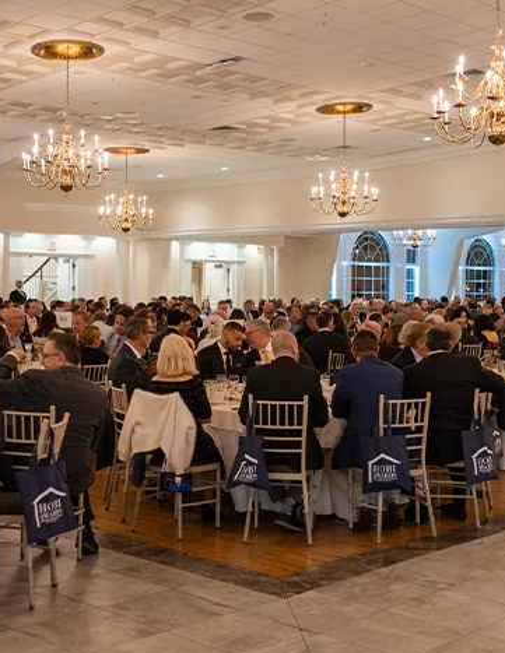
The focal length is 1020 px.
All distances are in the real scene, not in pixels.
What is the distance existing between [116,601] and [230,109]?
11.3 metres

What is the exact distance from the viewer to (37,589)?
5.50m

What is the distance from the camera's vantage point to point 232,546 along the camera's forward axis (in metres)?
6.53

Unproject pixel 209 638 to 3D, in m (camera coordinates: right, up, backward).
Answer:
(-0.20, -1.46, -4.74)

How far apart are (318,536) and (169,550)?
1049 millimetres

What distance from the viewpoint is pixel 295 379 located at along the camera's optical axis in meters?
6.64

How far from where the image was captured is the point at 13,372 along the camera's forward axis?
6.86m

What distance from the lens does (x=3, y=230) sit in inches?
935

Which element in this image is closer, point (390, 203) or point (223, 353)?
point (223, 353)

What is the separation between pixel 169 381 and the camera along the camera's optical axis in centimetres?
663

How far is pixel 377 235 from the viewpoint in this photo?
2954 centimetres

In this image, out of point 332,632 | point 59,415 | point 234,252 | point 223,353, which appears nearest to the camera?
point 332,632

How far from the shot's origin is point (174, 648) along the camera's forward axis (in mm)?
4607

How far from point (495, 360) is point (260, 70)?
16.3 ft

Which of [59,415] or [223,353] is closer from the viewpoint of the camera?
[59,415]

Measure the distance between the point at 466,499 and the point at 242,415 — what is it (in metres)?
1.92

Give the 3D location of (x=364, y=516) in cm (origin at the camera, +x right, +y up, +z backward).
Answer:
(76, -130, -695)

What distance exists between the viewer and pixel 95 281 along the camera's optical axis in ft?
86.3

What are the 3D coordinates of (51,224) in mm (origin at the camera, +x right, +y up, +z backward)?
(-4851, 2458, -24562)

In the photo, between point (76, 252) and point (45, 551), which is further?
point (76, 252)

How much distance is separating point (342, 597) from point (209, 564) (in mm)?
988

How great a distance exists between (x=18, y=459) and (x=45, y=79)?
8572mm

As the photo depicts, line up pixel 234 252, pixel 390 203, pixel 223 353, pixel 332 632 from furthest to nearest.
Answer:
pixel 234 252 > pixel 390 203 > pixel 223 353 > pixel 332 632
